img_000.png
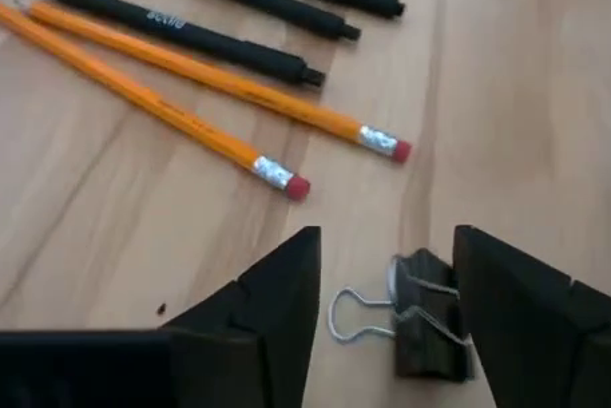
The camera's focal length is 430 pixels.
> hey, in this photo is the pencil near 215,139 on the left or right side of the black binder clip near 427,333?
Left.
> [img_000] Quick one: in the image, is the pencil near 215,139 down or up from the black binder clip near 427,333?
Up.
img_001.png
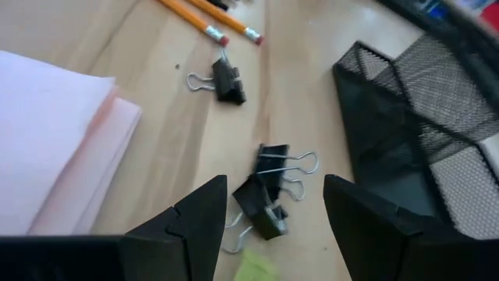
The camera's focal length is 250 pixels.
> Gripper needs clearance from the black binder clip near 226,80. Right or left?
Right.
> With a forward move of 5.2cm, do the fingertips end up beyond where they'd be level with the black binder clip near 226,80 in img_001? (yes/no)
No.
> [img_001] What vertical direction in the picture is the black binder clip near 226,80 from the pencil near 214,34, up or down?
Down.
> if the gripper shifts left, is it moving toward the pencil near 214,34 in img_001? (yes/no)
Yes.
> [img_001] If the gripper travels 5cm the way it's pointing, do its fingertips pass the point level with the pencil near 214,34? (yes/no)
No.
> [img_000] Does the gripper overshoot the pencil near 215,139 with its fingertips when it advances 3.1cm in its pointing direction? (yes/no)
No.
